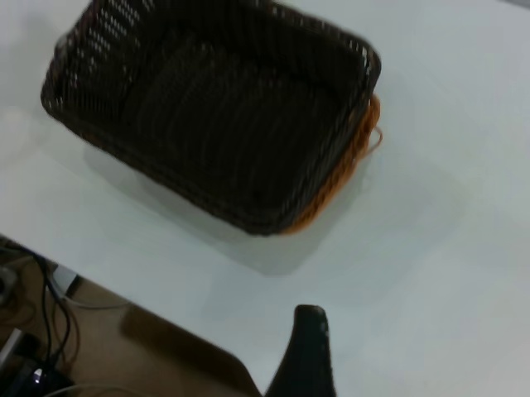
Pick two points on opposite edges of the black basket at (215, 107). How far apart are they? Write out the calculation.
Actual size: about 32.6 cm
Opposite edges: (75, 24), (359, 162)
Apparent size = sqrt((359 - 75)^2 + (162 - 24)^2) = 316 px
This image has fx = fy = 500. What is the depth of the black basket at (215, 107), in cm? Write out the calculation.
Distance from the camera = focal length * actual size / apparent size = 500 * 32.6 / 316 = 51.6 cm
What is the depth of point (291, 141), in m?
0.536
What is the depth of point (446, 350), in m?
0.500
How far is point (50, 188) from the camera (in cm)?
61.3
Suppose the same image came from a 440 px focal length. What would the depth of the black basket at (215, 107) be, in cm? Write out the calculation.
Distance from the camera = focal length * actual size / apparent size = 440 * 32.6 / 316 = 45.4 cm
